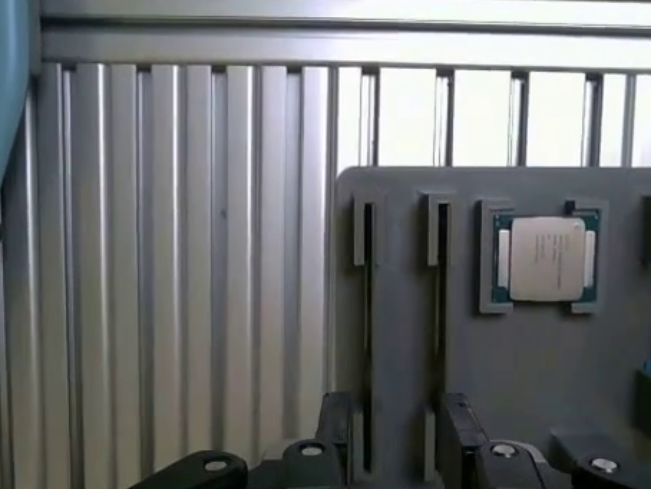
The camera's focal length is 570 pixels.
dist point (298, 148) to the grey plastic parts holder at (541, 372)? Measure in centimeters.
They're about 17.8 cm apart.
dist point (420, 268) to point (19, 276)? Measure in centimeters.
They're about 22.1 cm apart.
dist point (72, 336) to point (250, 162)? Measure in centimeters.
They're about 13.9 cm apart.
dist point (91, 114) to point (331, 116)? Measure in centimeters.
They're about 13.0 cm apart.
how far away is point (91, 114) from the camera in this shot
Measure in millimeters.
312 mm or so.
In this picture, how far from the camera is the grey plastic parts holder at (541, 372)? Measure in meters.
0.296 m.
